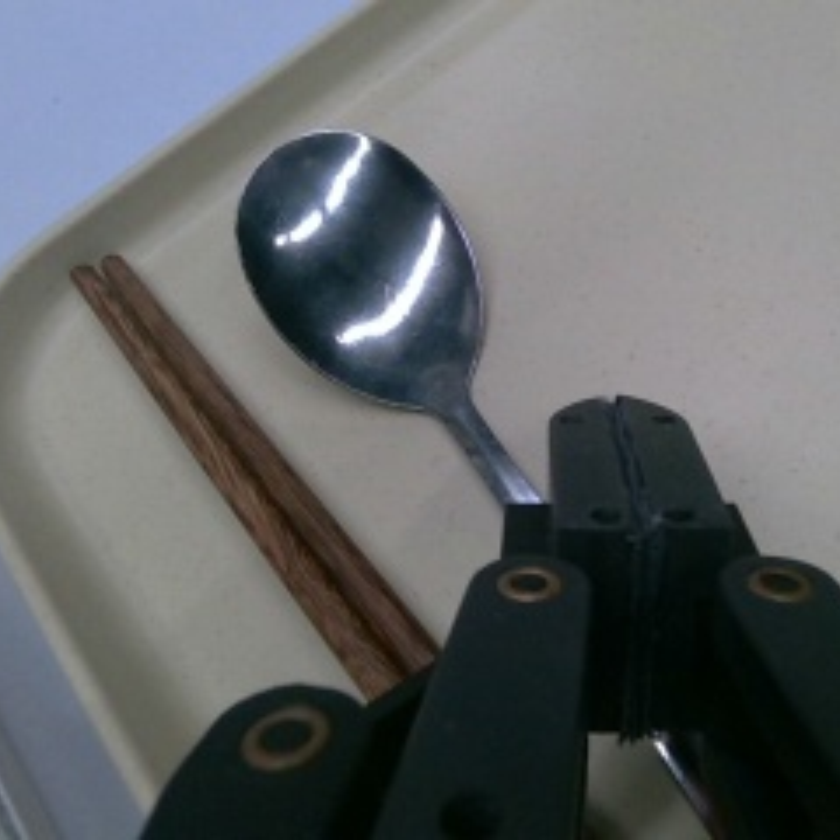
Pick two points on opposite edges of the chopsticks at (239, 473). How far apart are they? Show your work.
Real size ≈ 1.1 cm
Opposite edges: (219, 489), (274, 446)
Size in pixels = √((274 − 219)² + (489 − 446)²) = 70 px
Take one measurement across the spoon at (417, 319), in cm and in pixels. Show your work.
Real size ≈ 3.1 cm
Opposite edges: (316, 370), (482, 287)
Size in pixels = √((482 − 316)² + (370 − 287)²) = 186 px
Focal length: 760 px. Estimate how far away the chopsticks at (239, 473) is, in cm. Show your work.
Depth = focal length × real size ÷ size in pixels = 760 × 1.1 ÷ 70 = 11.9 cm
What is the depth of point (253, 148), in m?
0.16
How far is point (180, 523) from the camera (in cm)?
12.4
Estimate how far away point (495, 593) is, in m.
0.07
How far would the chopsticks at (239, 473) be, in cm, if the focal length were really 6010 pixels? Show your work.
Depth = focal length × real size ÷ size in pixels = 6010 × 1.1 ÷ 70 = 94.4 cm
